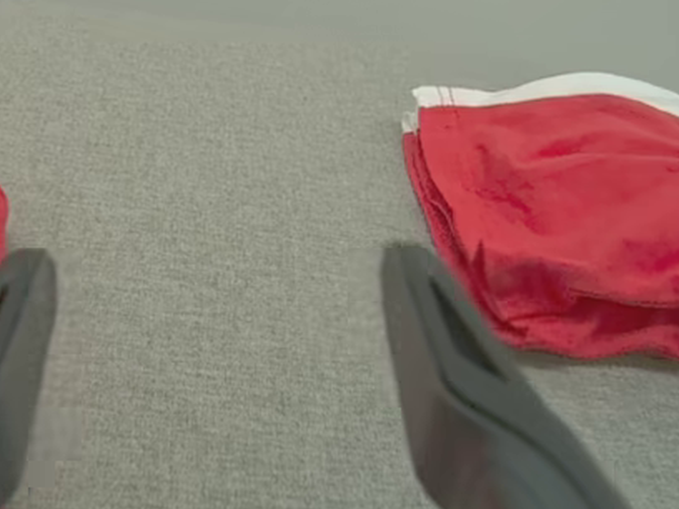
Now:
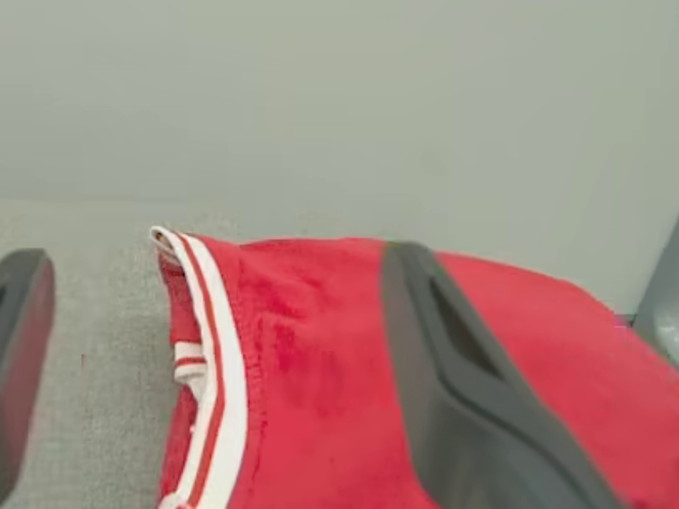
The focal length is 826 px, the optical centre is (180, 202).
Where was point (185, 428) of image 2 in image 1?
[425, 184]
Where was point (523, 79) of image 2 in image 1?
out of view
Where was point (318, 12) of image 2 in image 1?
out of view
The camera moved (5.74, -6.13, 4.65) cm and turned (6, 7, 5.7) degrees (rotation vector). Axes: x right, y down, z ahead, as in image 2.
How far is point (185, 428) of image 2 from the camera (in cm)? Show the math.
Match in image 1: (425, 184)
Lens distortion: small
With the camera's turn undone = (425, 184) rotated by (-6, -7, -5.7) degrees = (320, 251)
Parallax in y = 251 − 428 = -177 px
Pixels from centre = 251 − 202 = 49 px
Depth = (focal length × move down − pixels from centre × move ahead) / parallax = (826 × (-6.13) − 49 × 4.65) / (-177) = (-5063.38 − 227.85) / (-177) = -5291.23 / (-177) = 29.9 cm
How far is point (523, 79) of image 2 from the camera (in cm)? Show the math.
Match in image 1: out of view, so can't triangulate
Estimated depth ≈ 81.5 cm
